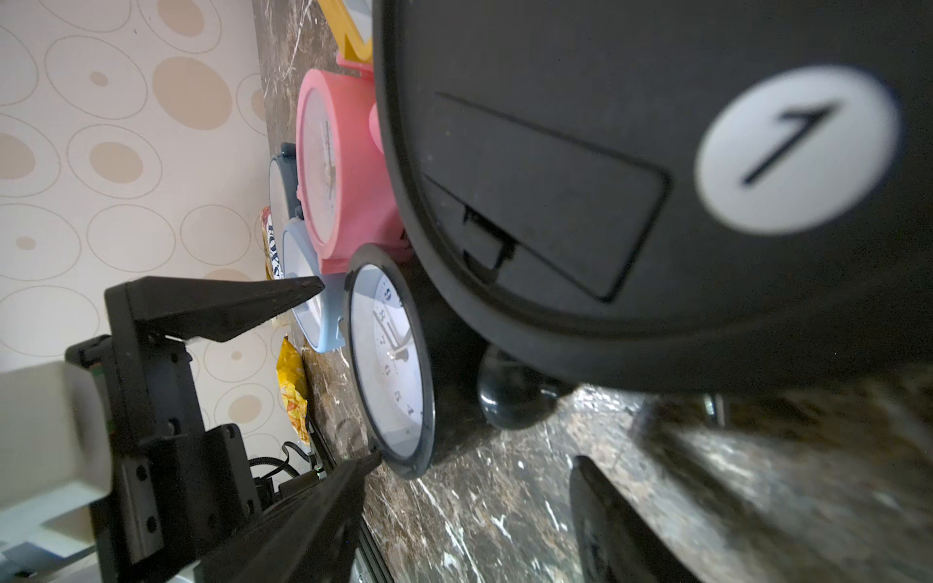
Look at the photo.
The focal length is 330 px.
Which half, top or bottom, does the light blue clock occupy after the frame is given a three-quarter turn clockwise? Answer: bottom
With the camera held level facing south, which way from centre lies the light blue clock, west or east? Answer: east
